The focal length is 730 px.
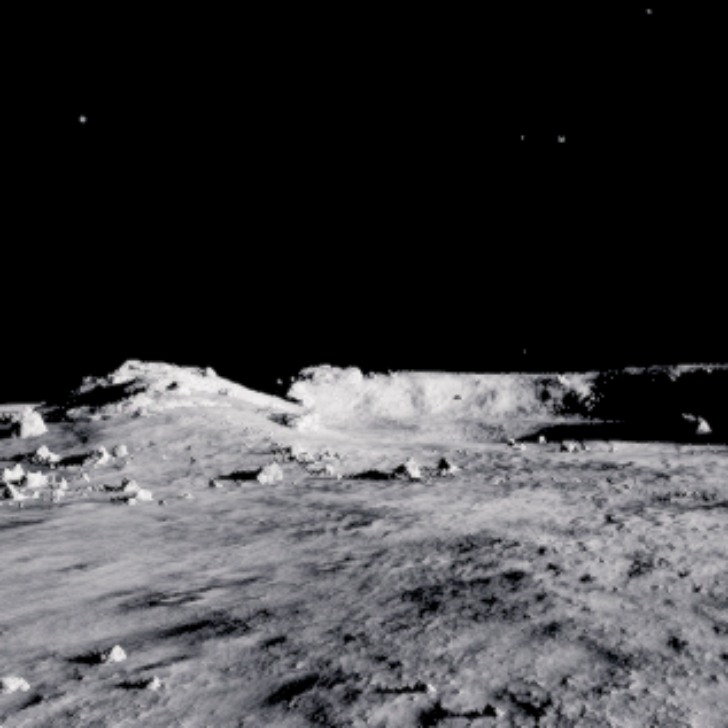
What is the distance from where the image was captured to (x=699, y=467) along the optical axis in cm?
5069

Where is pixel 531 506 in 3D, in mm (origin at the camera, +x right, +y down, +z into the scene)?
(7904, 6700, 33147)

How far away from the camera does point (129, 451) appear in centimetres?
7650

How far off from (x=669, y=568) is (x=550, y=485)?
1109 inches

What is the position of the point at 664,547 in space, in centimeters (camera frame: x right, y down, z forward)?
(803, 494, 1855)

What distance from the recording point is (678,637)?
1006 cm

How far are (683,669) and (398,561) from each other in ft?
34.2

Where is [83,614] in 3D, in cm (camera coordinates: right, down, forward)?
(-492, 459, 1423)

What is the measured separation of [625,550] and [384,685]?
11.7 metres

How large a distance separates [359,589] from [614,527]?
11.9 metres

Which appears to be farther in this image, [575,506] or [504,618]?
[575,506]

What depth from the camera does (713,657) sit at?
898 centimetres

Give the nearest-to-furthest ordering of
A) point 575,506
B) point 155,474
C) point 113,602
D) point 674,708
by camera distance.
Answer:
point 674,708 → point 113,602 → point 575,506 → point 155,474

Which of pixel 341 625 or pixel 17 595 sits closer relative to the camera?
pixel 341 625

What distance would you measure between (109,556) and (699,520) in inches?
744

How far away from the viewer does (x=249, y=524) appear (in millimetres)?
29156

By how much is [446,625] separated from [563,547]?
892 centimetres

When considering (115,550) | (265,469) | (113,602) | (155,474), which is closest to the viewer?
(113,602)

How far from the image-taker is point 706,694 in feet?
25.2

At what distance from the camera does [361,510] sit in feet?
109

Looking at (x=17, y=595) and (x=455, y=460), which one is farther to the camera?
(x=455, y=460)

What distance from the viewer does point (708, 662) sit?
28.9ft

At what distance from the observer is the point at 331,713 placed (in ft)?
26.5
